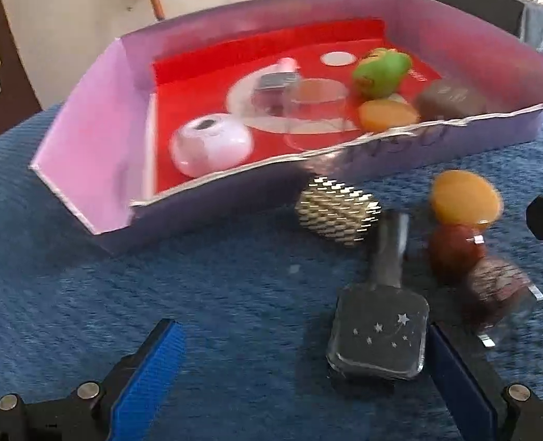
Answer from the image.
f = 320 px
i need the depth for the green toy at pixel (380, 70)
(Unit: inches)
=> 8.1 in
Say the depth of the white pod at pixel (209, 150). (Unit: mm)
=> 164 mm
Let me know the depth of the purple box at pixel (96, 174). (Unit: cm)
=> 16.2 cm
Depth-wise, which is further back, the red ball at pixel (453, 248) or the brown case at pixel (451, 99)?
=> The brown case
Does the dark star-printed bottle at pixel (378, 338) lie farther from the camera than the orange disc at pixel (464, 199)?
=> No
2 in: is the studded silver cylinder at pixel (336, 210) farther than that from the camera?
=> Yes
